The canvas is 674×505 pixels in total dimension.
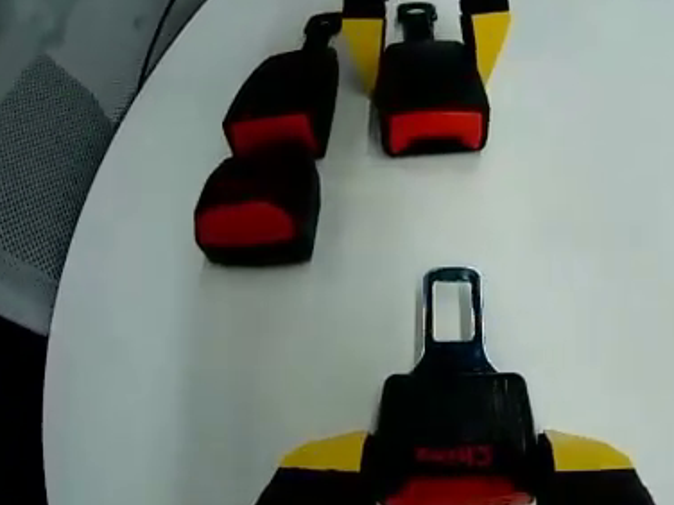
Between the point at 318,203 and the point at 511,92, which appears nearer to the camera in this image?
the point at 318,203

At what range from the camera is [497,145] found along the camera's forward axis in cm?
18.2

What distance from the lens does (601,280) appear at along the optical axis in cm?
13.7

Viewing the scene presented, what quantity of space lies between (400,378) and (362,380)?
21 mm

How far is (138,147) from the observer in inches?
9.46

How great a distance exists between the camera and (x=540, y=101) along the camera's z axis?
19.4 centimetres

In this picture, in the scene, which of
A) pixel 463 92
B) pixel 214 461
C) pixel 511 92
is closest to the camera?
pixel 214 461

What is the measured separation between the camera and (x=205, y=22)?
1.049 feet

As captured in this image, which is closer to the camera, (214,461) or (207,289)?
(214,461)

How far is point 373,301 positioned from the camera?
0.505ft

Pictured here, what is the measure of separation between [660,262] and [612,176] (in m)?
0.055

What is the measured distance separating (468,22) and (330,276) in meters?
0.144

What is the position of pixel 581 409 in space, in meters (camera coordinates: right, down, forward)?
(0.091, 0.061, 0.115)

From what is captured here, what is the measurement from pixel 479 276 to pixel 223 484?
137mm

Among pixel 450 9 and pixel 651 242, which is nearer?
pixel 651 242

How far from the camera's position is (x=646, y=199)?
0.150m

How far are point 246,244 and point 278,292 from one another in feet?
0.084

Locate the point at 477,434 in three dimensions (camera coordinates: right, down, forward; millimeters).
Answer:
(41, 56, 101)

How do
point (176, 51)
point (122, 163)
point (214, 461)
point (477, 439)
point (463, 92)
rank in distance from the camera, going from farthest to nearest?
point (176, 51), point (122, 163), point (463, 92), point (214, 461), point (477, 439)

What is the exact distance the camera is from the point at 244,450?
13.5 centimetres

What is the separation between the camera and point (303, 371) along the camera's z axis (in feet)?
0.479

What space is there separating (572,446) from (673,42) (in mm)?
398

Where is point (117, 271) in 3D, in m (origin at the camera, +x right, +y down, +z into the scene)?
(-0.127, 0.008, 0.192)
